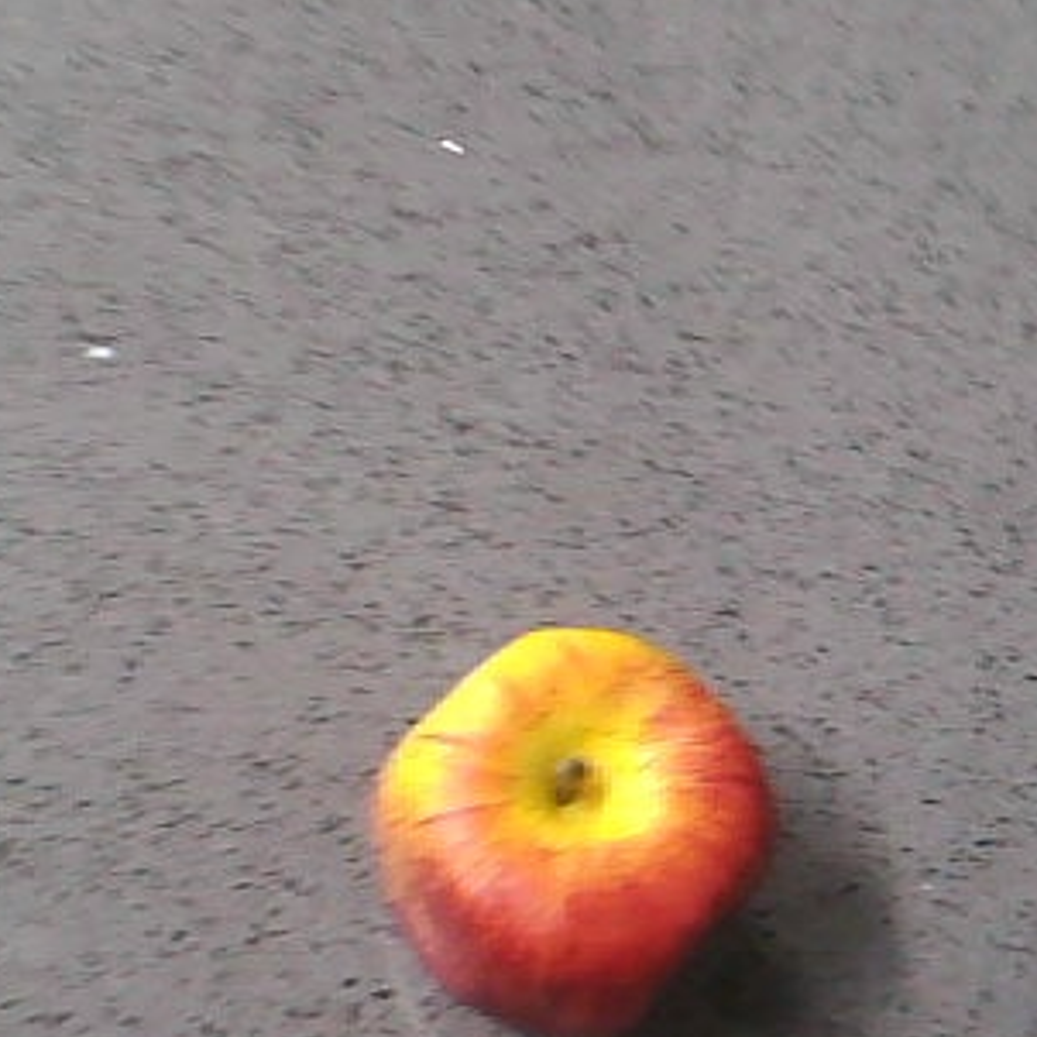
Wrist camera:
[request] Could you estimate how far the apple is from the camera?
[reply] Approximately 11.1 in.
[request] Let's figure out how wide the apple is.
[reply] Approximately 2.3 in.
